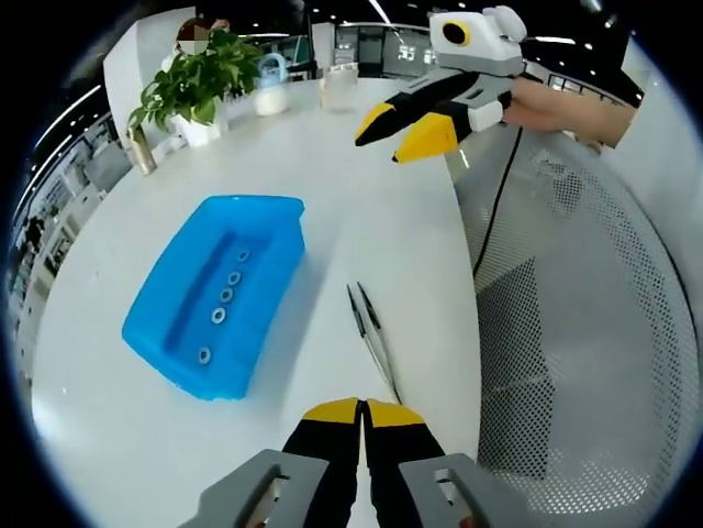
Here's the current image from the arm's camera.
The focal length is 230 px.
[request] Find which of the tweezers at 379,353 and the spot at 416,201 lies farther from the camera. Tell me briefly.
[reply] The spot at 416,201 is further.
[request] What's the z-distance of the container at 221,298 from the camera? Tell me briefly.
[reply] It's roughly 18.7 centimeters from the lens.
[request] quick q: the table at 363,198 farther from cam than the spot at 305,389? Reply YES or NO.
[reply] YES
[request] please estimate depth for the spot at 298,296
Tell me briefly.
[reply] The camera is 19.5 centimeters from the spot at 298,296.
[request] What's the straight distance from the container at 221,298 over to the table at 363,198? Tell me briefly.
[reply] That's roughly 19.5 centimeters.
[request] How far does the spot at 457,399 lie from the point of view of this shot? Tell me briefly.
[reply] The depth is 15.1 centimeters.
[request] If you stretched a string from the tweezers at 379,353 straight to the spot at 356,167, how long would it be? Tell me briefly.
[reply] About 26.8 centimeters, straight-line.
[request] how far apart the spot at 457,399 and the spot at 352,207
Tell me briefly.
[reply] roughly 22.5 centimeters
